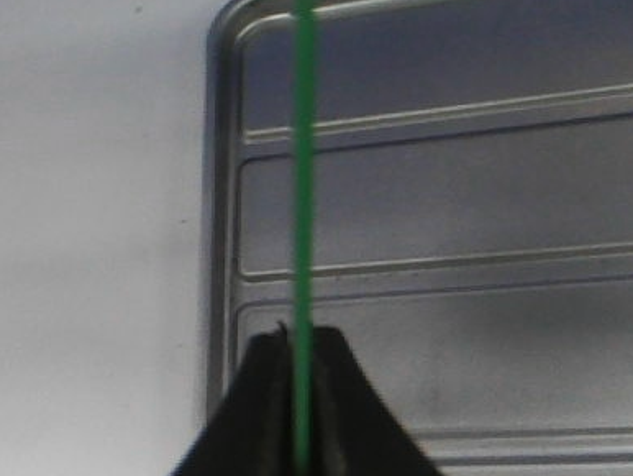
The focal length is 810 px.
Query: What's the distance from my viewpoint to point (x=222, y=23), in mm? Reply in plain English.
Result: Point (x=222, y=23) appears at a camera distance of 255 millimetres.
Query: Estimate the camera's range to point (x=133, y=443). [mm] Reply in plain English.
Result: Along the camera's viewing axis, point (x=133, y=443) is 233 millimetres out.
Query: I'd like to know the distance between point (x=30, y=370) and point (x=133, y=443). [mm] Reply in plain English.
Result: Straight-line distance, point (x=30, y=370) to point (x=133, y=443): 42 millimetres.
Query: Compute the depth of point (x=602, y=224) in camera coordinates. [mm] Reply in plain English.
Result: Point (x=602, y=224) has a depth from the camera of 219 millimetres.
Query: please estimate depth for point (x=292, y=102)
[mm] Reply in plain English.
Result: Point (x=292, y=102) appears at a camera distance of 249 millimetres.
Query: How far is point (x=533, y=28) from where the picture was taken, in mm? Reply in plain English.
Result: Relative to the camera, point (x=533, y=28) sits at a depth of 238 millimetres.
